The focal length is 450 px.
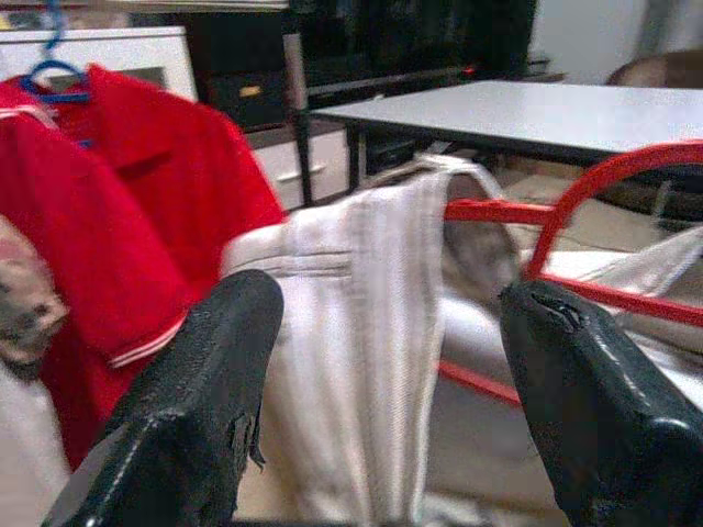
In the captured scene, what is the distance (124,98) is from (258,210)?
17.6cm

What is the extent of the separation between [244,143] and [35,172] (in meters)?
0.194

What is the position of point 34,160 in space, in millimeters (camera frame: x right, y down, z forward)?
(-288, -95, 400)

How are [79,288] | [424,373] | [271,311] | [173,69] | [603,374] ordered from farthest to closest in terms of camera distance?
[173,69], [79,288], [424,373], [271,311], [603,374]

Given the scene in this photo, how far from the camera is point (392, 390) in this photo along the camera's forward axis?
0.131 metres

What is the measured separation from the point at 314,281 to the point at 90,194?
36.6 cm

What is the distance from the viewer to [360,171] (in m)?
0.947

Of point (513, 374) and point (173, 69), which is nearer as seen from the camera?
point (513, 374)

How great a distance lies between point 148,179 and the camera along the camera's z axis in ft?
1.600

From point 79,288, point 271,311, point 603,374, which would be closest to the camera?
point 603,374

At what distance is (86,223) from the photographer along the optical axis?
41.5 centimetres

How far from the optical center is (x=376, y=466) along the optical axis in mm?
131

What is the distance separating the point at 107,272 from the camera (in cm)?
42.7

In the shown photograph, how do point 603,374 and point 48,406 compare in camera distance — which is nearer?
point 603,374

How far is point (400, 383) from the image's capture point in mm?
131

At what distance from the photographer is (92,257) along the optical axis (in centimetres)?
42.2

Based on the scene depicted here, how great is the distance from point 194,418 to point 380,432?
3.24 inches

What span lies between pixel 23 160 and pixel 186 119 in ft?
0.499

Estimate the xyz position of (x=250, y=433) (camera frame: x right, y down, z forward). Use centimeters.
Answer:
(-1.8, 2.9, 7.7)

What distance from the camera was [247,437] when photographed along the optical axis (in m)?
0.075

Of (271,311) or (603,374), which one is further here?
(271,311)

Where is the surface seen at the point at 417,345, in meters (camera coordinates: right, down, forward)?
(0.019, 0.024, 0.133)

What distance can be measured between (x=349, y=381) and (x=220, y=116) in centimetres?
41.4
